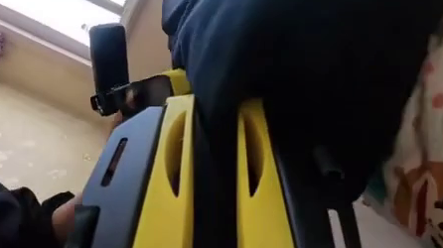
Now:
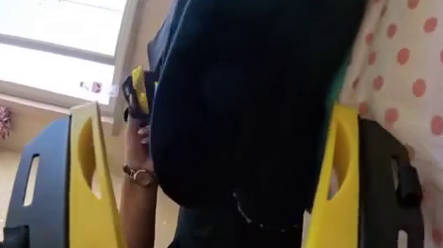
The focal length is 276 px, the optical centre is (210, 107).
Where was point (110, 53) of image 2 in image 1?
[120, 1]
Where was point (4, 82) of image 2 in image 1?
[6, 8]
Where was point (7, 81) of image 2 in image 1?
[9, 8]
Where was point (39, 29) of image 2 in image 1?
out of view
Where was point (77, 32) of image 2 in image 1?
out of view
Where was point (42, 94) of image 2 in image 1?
[41, 28]
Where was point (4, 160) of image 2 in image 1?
out of view
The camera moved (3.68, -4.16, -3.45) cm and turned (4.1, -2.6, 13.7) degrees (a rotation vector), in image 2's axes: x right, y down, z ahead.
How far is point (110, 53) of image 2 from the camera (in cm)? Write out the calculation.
Match in image 1: (120, 1)
Lens distortion: too large to triangulate
Estimated depth ≈ 174.3 cm
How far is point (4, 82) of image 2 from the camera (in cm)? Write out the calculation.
Match in image 1: (6, 8)
Lens distortion: too large to triangulate
Estimated depth ≈ 156.5 cm
